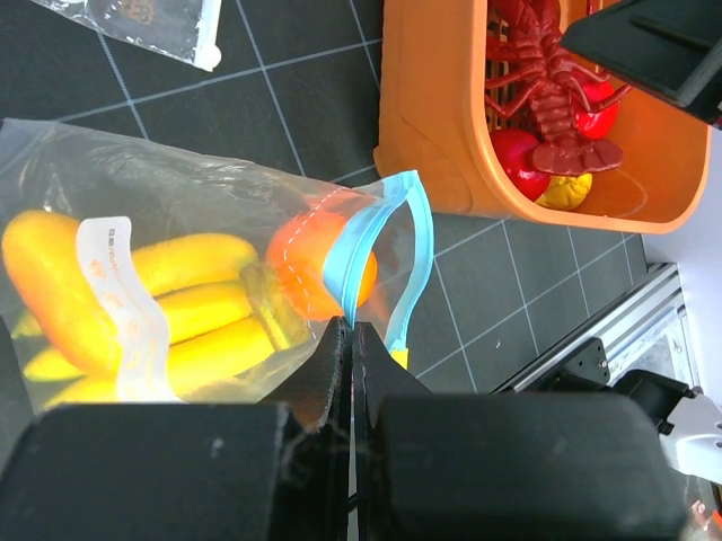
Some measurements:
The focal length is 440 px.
From this vantage point, how far off is pixel (x=96, y=126)?
[A] 27 inches [B] 18 inches [C] 12 inches
[C] 12 inches
Estimate the distance between the camera and pixel (x=258, y=30).
[A] 66 inches [B] 14 inches [C] 31 inches [D] 141 inches
[B] 14 inches
From where this photo was taken, how far away is pixel (x=194, y=362)?
[A] 10 inches [B] 5 inches
[A] 10 inches
Order pixel (x=336, y=178) and pixel (x=465, y=121) by distance to the camera: which is closest?
[A] pixel (x=336, y=178) [B] pixel (x=465, y=121)
[B] pixel (x=465, y=121)
